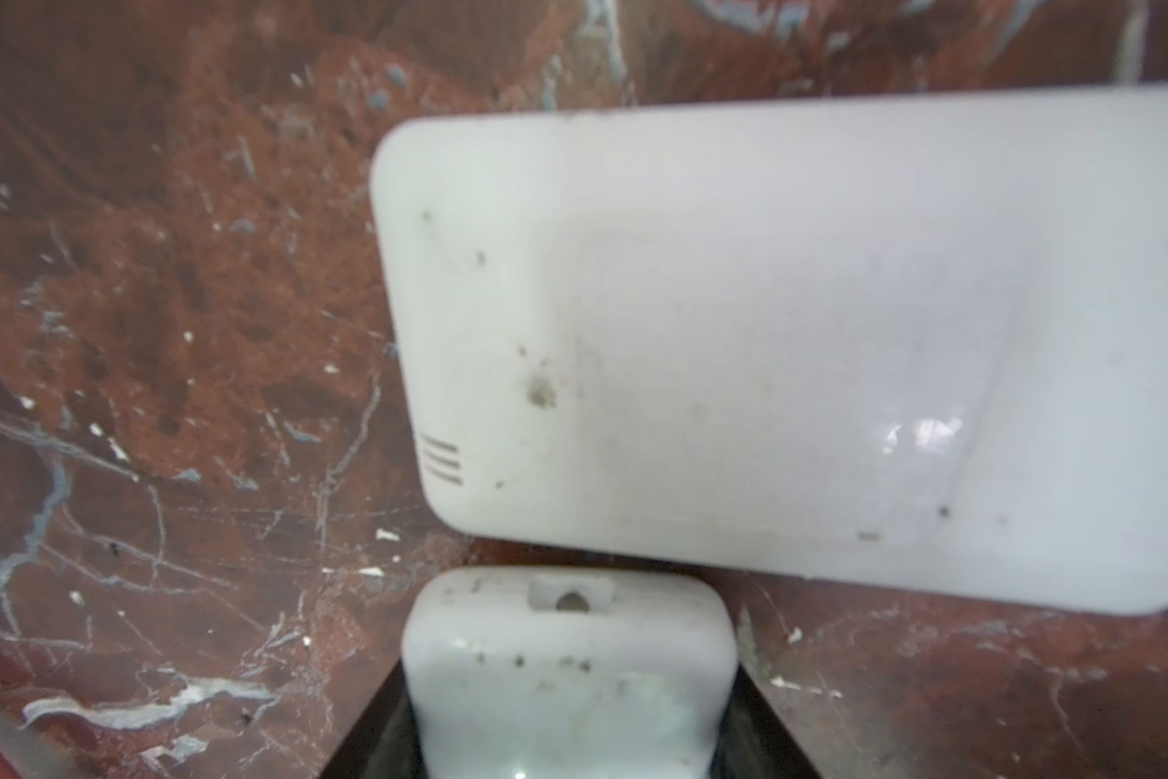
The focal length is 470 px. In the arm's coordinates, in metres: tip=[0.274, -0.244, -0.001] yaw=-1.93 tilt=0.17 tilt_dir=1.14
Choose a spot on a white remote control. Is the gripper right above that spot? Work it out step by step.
White remote control: pixel (568, 650)
Going straight down, the gripper lands at: (575, 686)
Gap right in the picture: about 0.001 m
Gap up in the picture: about 0.025 m
Picture right, in the arm's axes = (cos(yaw), sin(yaw)) = (cos(-1.93), sin(-1.93)) = (-0.352, -0.936)
Picture up, in the arm's axes = (-sin(yaw), cos(yaw)) = (0.936, -0.352)
Move = gap right * picture right + gap up * picture up = 0.001 * (-0.352, -0.936) + 0.025 * (0.936, -0.352) = (0.023, -0.010) m
Goal = tip + move = (0.274, -0.244) + (0.023, -0.010) = (0.297, -0.254) m
Length of the move = sqrt(0.023^2 + (-0.010)^2) = 0.025 m
Lined up (within 0.02 m)? 0.025 >= 0.02, so no
